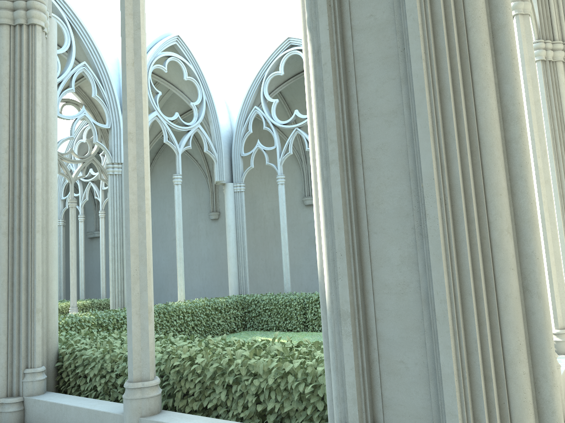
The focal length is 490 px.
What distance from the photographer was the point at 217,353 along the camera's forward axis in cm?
344

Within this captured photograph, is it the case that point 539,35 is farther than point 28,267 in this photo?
Yes

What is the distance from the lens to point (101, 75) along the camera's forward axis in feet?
35.2

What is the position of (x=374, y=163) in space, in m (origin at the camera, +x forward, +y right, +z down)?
(2.14, 0.40, -0.21)

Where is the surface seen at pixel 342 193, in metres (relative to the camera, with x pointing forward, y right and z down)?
(2.14, 0.26, -0.08)

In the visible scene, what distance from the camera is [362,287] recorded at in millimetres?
2126

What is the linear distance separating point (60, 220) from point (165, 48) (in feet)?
30.6

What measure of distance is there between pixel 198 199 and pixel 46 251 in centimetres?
1642

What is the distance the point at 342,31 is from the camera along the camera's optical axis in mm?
2274

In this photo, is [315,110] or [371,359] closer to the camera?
[371,359]

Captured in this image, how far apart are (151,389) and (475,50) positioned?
2.76 m

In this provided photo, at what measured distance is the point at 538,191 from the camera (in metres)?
4.56

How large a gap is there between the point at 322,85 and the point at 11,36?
3510 mm

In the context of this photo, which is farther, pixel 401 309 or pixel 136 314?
pixel 136 314

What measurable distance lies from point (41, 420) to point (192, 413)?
49.6 inches

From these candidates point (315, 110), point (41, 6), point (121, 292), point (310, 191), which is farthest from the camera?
point (310, 191)

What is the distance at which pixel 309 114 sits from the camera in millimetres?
2613

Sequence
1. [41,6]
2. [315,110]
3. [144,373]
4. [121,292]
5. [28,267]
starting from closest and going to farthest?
[315,110] → [144,373] → [28,267] → [41,6] → [121,292]

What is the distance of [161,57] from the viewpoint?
1246 centimetres

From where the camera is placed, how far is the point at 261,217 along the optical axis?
18.7 m

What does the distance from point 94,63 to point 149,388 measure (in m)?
9.19

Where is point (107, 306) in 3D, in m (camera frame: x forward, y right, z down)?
(15.96, -5.71, 3.10)

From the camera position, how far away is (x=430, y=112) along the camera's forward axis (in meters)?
1.95
